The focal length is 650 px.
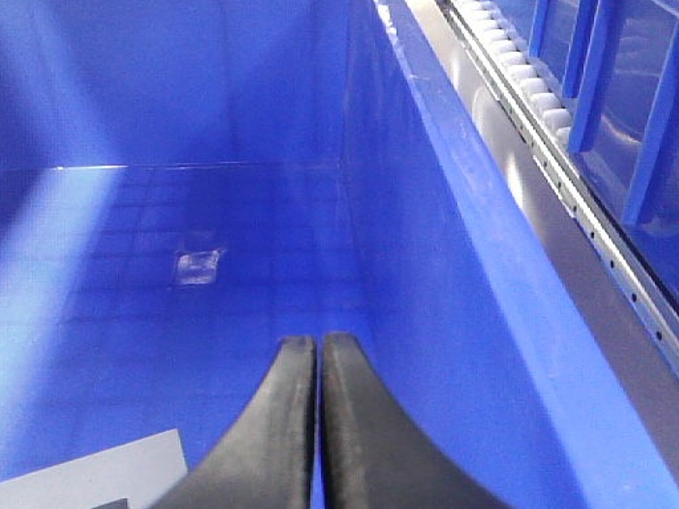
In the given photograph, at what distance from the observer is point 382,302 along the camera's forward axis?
13.37 inches

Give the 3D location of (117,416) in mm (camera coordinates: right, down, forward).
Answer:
(-112, 82, 331)

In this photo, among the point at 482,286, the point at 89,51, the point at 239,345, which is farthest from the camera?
the point at 89,51

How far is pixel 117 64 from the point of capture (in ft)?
1.56

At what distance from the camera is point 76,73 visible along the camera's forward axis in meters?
0.48

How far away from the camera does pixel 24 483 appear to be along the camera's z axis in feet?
0.70

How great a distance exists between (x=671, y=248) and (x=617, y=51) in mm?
152

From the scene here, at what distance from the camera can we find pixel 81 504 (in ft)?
0.69

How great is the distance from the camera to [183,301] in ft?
1.32

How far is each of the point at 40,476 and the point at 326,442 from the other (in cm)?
15.8

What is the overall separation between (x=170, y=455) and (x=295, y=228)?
25.7 cm

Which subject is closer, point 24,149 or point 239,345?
point 239,345

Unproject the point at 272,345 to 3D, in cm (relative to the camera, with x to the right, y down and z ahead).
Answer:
(-3.8, 5.1, 37.3)

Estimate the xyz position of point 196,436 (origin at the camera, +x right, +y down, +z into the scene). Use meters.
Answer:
(-0.070, 0.089, 0.323)

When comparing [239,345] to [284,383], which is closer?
[284,383]

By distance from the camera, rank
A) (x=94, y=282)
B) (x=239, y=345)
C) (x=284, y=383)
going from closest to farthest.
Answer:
(x=284, y=383) < (x=239, y=345) < (x=94, y=282)

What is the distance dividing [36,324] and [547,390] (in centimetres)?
33.3

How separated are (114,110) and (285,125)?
0.13 metres

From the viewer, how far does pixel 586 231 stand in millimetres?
487

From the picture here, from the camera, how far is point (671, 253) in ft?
1.35

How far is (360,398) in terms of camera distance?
3.66 inches

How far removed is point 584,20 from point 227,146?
308 millimetres

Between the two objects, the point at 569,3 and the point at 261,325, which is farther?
the point at 569,3
